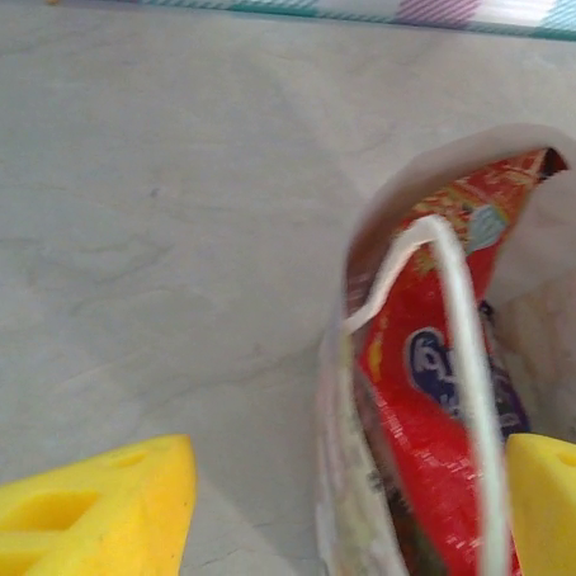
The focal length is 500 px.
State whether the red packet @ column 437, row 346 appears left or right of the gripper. right
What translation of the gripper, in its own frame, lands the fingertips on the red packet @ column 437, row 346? right by 1.6 inches / down by 2.2 inches / forward by 4.6 inches
